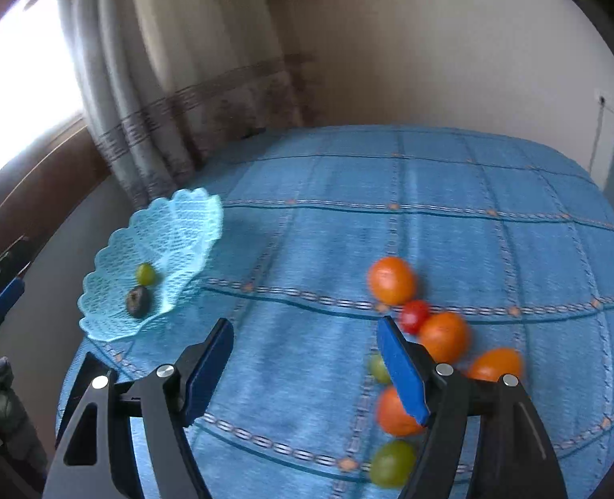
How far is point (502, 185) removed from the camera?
10.04 inches

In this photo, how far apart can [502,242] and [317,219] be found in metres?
0.212

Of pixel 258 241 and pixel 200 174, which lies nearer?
pixel 258 241

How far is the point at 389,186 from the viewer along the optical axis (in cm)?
29.8

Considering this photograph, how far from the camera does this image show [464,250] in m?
0.210

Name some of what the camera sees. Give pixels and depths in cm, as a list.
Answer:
- small green grape (377, 369): 14.5 cm
- red cherry tomato (414, 315): 16.4 cm

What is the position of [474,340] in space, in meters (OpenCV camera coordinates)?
(0.132, 0.071, 0.152)

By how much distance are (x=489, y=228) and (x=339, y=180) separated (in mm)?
201

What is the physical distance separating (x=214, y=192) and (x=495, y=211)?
401mm

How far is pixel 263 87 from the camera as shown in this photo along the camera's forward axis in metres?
0.620

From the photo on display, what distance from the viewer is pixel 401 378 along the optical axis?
77 mm

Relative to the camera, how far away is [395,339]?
0.090 m

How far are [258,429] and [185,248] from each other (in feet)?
0.775

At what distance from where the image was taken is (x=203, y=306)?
0.228m

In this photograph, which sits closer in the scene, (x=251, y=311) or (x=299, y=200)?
(x=251, y=311)

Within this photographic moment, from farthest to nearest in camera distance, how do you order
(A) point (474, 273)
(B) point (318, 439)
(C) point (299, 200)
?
(C) point (299, 200), (A) point (474, 273), (B) point (318, 439)

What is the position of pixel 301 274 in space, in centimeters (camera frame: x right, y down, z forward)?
(-0.5, 2.3, 23.3)

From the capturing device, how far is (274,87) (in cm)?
64.2
